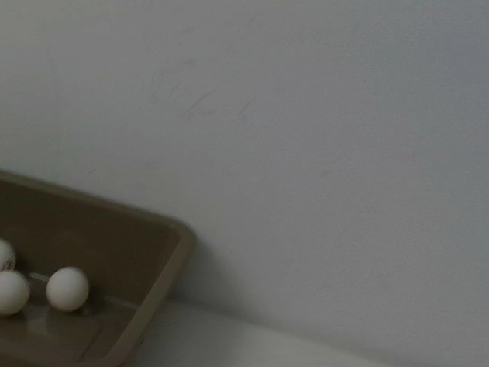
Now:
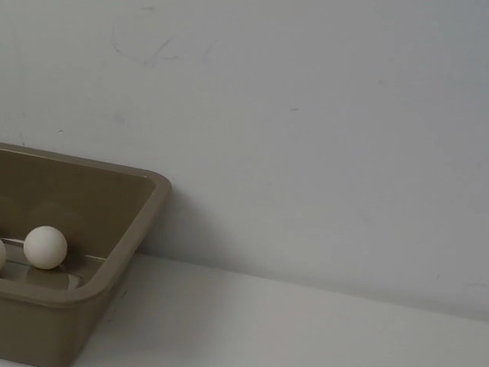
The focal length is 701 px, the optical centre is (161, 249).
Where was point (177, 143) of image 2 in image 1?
[205, 198]
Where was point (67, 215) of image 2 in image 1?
[92, 253]
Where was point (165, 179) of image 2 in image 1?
[190, 229]
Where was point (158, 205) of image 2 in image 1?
[182, 259]
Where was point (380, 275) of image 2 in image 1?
[394, 340]
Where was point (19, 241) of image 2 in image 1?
[43, 279]
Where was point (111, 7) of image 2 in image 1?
[149, 65]
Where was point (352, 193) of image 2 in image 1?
[374, 263]
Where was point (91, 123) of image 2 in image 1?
[121, 170]
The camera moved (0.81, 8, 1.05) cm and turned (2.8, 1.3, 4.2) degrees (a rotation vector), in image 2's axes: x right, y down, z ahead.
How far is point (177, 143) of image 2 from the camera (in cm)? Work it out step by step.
Match in image 1: (205, 198)
Lens distortion: small
Corrected for the turn = (205, 198) rotated by (-2.8, -1.3, -4.2) degrees = (186, 230)
Shift in y = 230 - 143 = 87 px
Pixels from centre = 230 - 249 = -19 px
Depth = (focal length * move down - pixels from centre * move ahead) / shift = (701 * 8 - (-19) * 1.05) / 87 = (5608 - (-19.95)) / 87 = 5627.95 / 87 = 64.7 cm
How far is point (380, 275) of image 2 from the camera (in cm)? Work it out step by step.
Match in image 1: (394, 340)
Lens distortion: small
Corrected for the turn = (394, 340) rotated by (-2.8, -1.3, -4.2) degrees = (385, 357)
Shift in y = 357 - 275 = 82 px
Pixels from centre = 357 - 249 = 108 px
Depth = (focal length * move down - pixels from centre * move ahead) / shift = (701 * 8 - 108 * 1.05) / 82 = (5608 - 113.4) / 82 = 5494.6 / 82 = 67.0 cm
